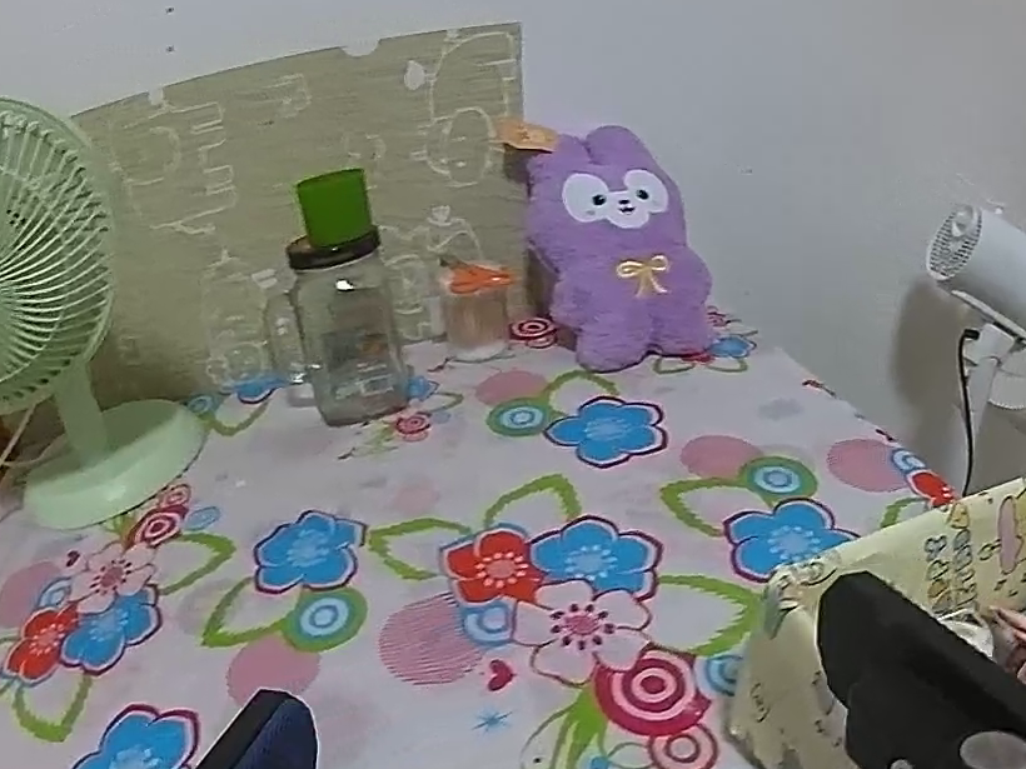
Suppose the image is mirrored so that its left and right trade places. Is the green lid then on the right or left side?
Right

Suppose someone pokes the green lid so it slides right in the picture; does it go toward the centre or away from the centre of the frame?
Toward the centre

